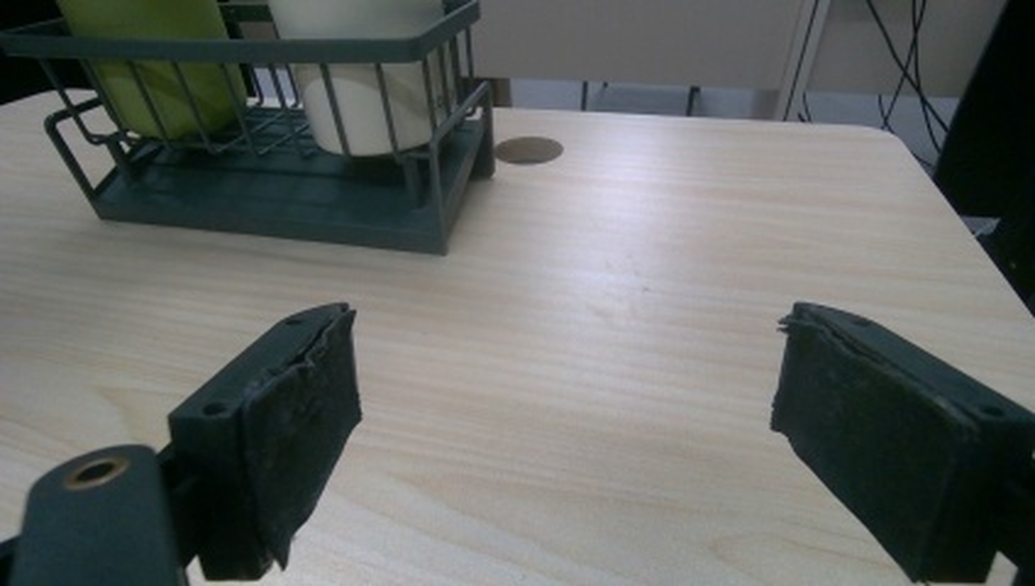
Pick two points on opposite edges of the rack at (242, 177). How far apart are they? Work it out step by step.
Physical size ≈ 25.2 cm
Edges: (54, 146), (491, 124)
Apparent size = sqrt((491 - 54)^2 + (146 - 124)^2) = 438 px
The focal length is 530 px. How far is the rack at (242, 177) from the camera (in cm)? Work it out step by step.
Depth = focal length * physical size / apparent size = 530 * 25.2 / 438 = 30.5 cm
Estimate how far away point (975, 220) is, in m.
1.248
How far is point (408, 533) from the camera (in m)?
0.159
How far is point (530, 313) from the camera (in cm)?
23.8
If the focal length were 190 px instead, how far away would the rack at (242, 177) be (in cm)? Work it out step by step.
Depth = focal length * physical size / apparent size = 190 * 25.2 / 438 = 10.9 cm
